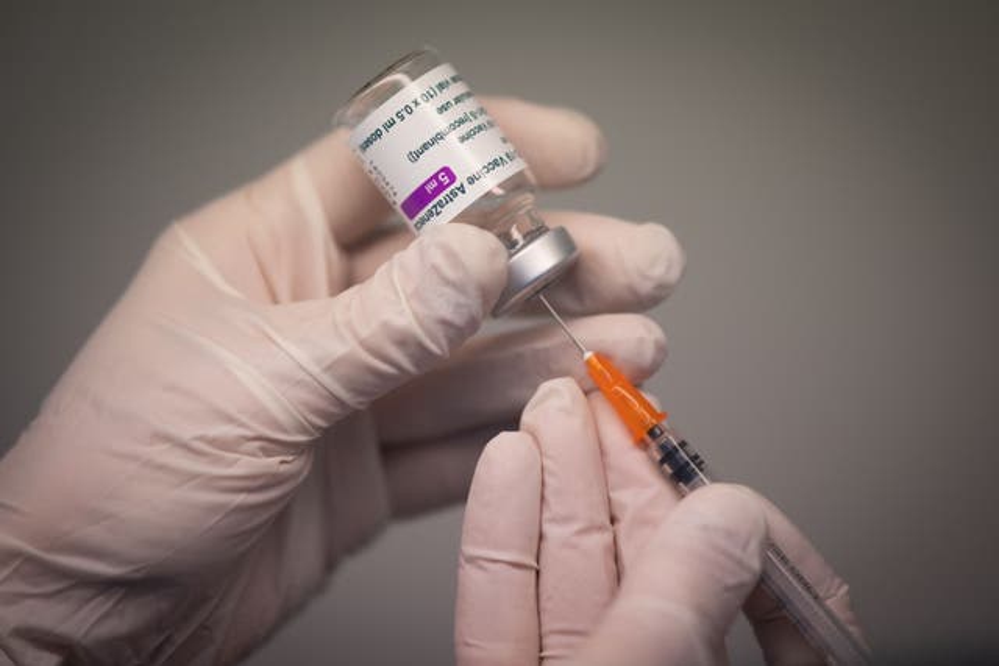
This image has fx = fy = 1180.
Please tell me the depth of the aluminium vial cap seen at (536, 267) as seen from the camera. Use a full sentence.
Answer: The aluminium vial cap seen at (536, 267) lies at roughly 20.7 cm from the camera.
Distance from camera to the vaccine vial seen at (453, 167): does it exceed 12 cm? (yes/no)
Answer: Yes.
Depth reading at the syringe barrel seen at (676, 457)? Use a full sentence.
Answer: The image puts the syringe barrel seen at (676, 457) at a depth of 20.6 cm.
What distance is the point at (898, 471) from the camera at? Use a full sentence.
Answer: From the lens, the point at (898, 471) is about 27.4 cm away.
How much deeper does the point at (923, 55) sit in the image than the point at (71, 512)? Use a full sentence.
Answer: The distance from the camera to the point at (923, 55) exceeds that to the point at (71, 512) by 7.1 cm.
Estimate, in the real 3D scene, the distance from the aluminium vial cap seen at (536, 267) to the syringe barrel seen at (676, 457). Use a full sentence.
Answer: The estimated distance from the syringe barrel seen at (676, 457) to the aluminium vial cap seen at (536, 267) is 4.1 cm.
Based on this photo, what's the distance between the vaccine vial seen at (453, 167) and the point at (711, 367)? Use a full sentence.
Answer: A string stretched from the vaccine vial seen at (453, 167) to the point at (711, 367) would measure 10.6 cm.
